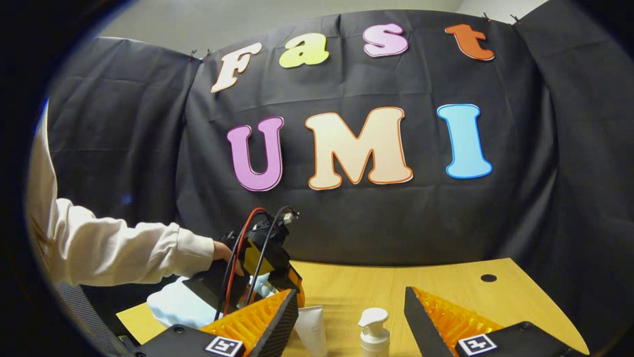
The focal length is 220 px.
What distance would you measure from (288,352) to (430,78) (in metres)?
1.081

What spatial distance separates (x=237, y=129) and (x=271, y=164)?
0.878ft

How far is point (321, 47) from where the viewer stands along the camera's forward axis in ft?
2.897

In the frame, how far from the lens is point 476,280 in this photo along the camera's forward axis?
1.486 feet

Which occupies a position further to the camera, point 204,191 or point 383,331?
point 204,191

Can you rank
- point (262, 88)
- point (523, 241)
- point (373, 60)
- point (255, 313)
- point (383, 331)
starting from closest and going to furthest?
point (255, 313) < point (383, 331) < point (523, 241) < point (373, 60) < point (262, 88)

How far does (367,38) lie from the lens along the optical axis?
32.24 inches

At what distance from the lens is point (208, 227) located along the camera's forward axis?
3.071 feet

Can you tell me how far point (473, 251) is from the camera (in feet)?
1.890

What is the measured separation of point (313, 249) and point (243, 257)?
1.652 feet

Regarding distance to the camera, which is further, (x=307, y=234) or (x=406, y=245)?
(x=307, y=234)

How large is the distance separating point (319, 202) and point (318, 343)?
545 millimetres

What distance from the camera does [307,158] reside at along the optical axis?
79.7 cm

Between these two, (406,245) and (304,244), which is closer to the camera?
(406,245)

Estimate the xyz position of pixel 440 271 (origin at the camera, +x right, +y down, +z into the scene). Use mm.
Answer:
(402, 351, 568)

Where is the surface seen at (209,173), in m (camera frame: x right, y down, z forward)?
(-0.510, -0.039, 0.927)

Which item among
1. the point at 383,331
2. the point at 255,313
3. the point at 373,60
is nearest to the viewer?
the point at 255,313

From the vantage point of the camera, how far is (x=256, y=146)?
2.812 feet

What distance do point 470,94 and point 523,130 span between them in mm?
265

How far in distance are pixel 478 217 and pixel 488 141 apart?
1.033 ft

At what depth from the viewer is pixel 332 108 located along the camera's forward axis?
2.653 feet

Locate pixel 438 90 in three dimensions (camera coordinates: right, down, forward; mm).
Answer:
(441, -400, 666)

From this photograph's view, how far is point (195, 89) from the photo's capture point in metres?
1.043
